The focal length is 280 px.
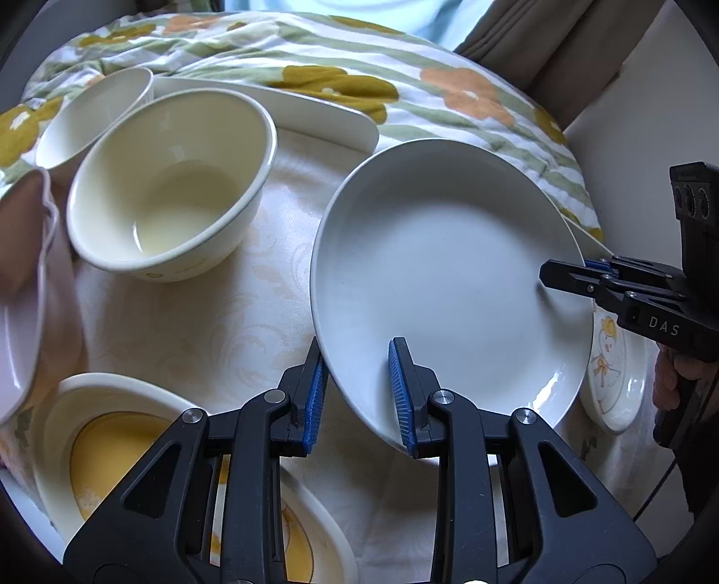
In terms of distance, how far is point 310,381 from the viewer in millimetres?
86

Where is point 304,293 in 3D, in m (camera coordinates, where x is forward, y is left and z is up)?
(0.150, 0.030, -0.010)

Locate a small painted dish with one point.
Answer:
(616, 373)

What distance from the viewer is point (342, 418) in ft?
0.432

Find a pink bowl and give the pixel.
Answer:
(23, 292)

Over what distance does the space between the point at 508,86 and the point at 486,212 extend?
36.83 inches

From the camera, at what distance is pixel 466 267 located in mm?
150

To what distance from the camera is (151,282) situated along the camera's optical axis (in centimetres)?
12.7

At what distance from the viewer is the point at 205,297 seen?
0.135m

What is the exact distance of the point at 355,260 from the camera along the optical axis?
0.415 feet

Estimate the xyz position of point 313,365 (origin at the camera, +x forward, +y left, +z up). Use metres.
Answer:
(0.095, 0.017, -0.032)

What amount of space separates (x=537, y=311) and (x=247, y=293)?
174mm

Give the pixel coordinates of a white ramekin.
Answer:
[95,117]

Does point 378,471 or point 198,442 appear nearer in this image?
point 198,442

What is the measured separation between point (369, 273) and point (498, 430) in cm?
8.9

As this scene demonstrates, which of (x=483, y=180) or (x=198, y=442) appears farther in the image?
(x=483, y=180)

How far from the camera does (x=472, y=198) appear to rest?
0.154 metres

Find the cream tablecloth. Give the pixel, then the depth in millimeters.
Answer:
[216,315], 133 millimeters

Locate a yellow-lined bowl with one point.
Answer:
(113, 445)

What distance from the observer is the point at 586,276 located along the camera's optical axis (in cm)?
12.3

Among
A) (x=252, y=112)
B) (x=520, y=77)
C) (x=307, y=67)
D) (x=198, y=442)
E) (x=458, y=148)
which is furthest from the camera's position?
(x=520, y=77)

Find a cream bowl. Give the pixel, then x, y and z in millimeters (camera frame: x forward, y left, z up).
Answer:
(171, 189), at (143, 123, 57)

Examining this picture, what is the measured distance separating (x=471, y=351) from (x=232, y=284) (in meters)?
0.134
